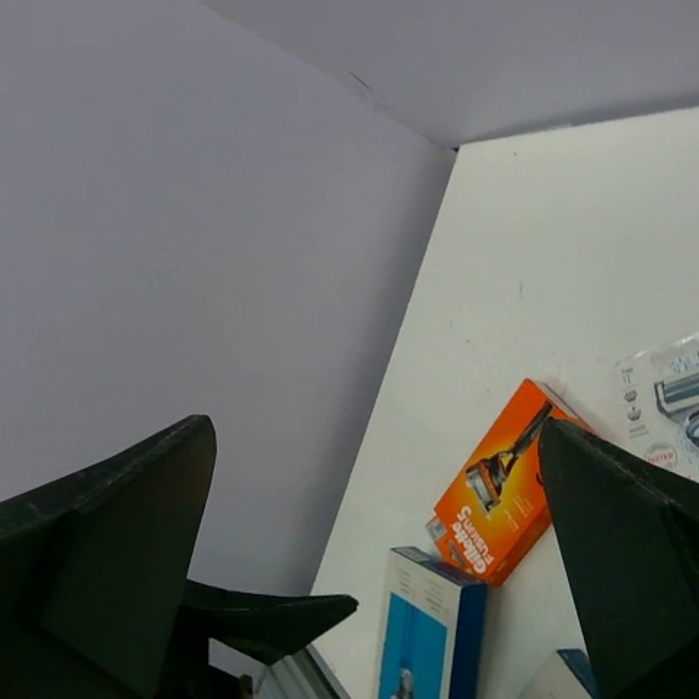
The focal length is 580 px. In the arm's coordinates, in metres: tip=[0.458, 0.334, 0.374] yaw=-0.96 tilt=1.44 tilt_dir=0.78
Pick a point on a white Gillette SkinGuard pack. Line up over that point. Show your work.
White Gillette SkinGuard pack: pixel (698, 415)
Spot straight below the gripper: right of the picture
Error right in the picture ~ -0.048 m
Error up in the picture ~ 0.088 m
Picture right, in the arm's axes = (cos(yaw), sin(yaw)) = (cos(-0.96), sin(-0.96)) = (0.574, -0.819)
Picture up, in the arm's axes = (-sin(yaw), cos(yaw)) = (0.819, 0.574)
Move = error right * picture right + error up * picture up = -0.048 * (0.574, -0.819) + 0.088 * (0.819, 0.574) = (0.045, 0.090) m
New position = tip + move = (0.458, 0.334) + (0.045, 0.090) = (0.503, 0.424) m
Distance to move = sqrt(0.045**2 + 0.090**2) = 0.101 m
Already lined up (within 0.02 m)? 0.101 >= 0.02, so no
